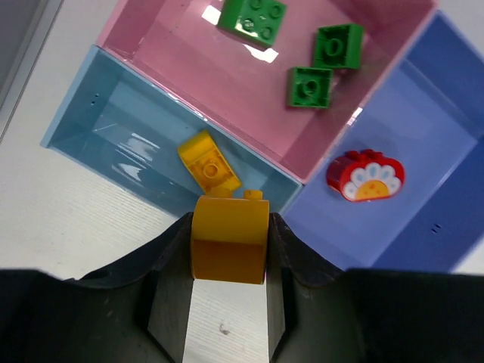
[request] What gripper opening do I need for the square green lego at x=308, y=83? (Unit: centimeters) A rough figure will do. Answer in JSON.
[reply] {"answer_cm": 3}
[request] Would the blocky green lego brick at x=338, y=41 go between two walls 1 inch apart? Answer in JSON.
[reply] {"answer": false}
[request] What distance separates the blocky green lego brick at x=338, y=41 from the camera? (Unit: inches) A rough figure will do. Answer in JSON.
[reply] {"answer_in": 9}
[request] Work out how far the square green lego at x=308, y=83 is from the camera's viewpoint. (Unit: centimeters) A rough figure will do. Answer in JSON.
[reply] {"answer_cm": 25}
